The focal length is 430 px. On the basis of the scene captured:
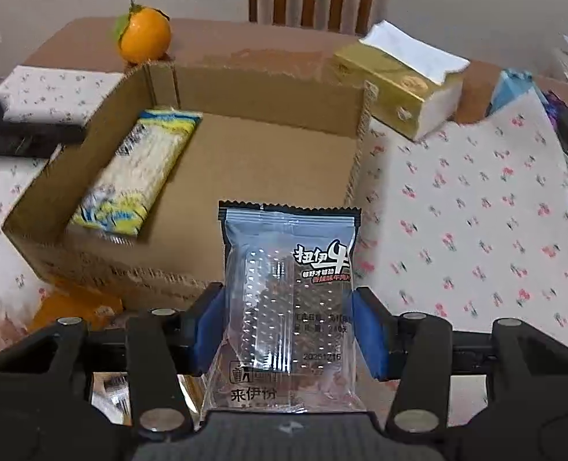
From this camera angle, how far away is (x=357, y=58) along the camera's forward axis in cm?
46.0

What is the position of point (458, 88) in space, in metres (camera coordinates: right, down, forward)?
(0.205, -0.164, 0.457)

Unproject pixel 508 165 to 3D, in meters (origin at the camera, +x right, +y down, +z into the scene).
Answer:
(0.251, -0.069, 0.431)

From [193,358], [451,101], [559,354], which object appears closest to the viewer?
[559,354]

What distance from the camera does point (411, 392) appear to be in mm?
67

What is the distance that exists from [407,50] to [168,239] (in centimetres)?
35.2

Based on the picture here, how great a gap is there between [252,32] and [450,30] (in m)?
0.841

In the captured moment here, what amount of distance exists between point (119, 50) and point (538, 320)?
1.934ft

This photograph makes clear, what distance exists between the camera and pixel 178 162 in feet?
1.368

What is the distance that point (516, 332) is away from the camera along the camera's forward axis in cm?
8.4

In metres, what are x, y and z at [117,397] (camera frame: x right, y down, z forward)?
(-0.114, 0.117, 0.267)

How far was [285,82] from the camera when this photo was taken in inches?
16.41

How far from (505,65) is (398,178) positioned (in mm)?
1078

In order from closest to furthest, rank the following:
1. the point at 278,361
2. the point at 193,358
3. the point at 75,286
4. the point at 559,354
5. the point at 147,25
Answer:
the point at 559,354 → the point at 193,358 → the point at 278,361 → the point at 75,286 → the point at 147,25

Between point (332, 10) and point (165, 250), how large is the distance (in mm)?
1017

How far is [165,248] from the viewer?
0.354 metres

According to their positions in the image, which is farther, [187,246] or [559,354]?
[187,246]

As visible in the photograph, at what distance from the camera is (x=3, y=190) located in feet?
1.343

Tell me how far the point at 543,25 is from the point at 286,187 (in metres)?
1.171

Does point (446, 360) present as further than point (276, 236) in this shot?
No

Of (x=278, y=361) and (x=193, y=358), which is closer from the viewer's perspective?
(x=193, y=358)

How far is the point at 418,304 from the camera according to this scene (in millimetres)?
342

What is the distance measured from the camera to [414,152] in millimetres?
449
